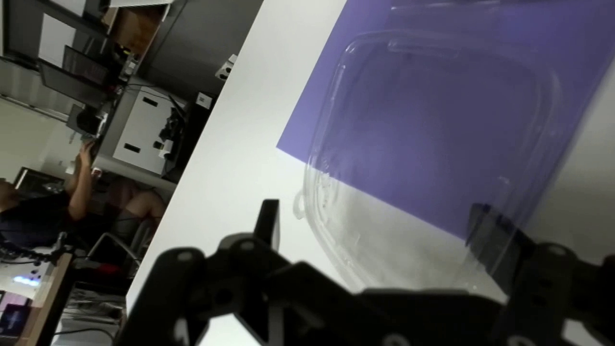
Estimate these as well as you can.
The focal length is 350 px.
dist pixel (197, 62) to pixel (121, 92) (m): 0.544
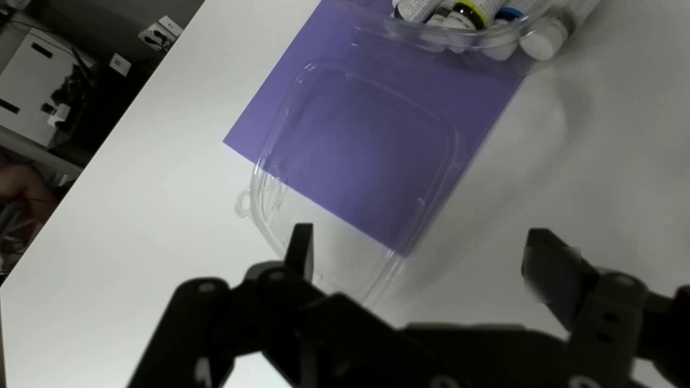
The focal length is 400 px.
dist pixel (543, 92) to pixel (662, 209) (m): 0.092
